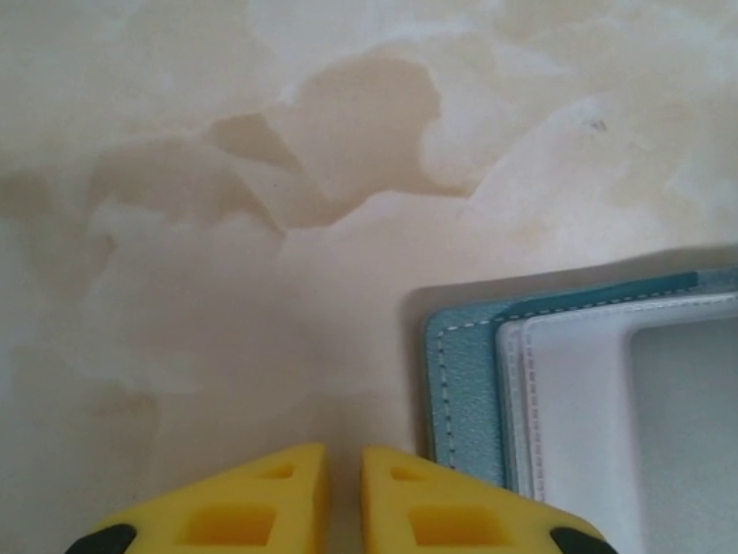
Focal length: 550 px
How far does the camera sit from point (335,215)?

Roughly 9 centimetres from the viewpoint.

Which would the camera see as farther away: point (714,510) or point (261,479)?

point (714,510)

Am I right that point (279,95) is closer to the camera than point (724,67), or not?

Yes.

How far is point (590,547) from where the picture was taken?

Around 6 centimetres.

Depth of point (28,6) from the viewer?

That's 8 centimetres.

